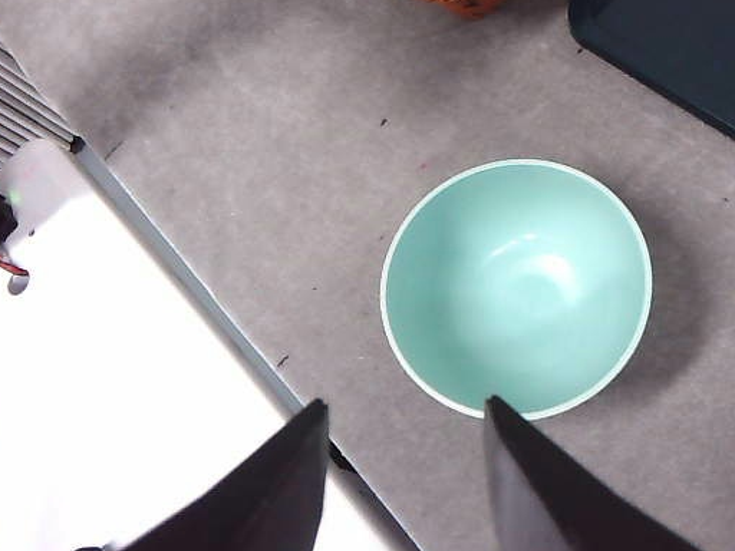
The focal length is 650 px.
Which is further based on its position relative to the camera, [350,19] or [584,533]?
[350,19]

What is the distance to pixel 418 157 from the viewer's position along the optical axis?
1.258ft

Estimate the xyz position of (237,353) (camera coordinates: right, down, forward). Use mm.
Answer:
(-77, 47, 392)

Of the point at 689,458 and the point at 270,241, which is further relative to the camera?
the point at 270,241

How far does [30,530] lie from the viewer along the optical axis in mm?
407

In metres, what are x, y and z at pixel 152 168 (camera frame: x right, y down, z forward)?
(-0.150, -0.075, 0.463)

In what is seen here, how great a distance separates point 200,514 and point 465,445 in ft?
0.845

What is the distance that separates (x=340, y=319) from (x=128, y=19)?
1.064ft

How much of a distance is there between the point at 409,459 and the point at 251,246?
16.6 cm

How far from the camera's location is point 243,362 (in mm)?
389

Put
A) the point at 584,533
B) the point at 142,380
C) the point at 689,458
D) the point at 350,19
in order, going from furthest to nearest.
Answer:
the point at 350,19 → the point at 142,380 → the point at 689,458 → the point at 584,533

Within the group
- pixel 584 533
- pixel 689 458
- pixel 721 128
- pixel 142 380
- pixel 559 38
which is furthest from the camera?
pixel 142 380

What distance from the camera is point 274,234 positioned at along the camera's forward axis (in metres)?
0.406

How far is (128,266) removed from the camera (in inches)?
17.49

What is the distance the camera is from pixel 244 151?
43.6 cm

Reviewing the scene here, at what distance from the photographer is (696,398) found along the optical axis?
0.289 meters

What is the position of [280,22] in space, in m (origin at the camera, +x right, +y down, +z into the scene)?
(-0.061, -0.179, 0.459)

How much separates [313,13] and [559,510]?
43.0 cm

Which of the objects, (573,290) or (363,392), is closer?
(573,290)

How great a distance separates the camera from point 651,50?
1.125 ft

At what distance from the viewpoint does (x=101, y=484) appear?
398 millimetres

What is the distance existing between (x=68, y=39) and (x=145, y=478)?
36.8cm

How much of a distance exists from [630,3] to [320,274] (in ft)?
0.770
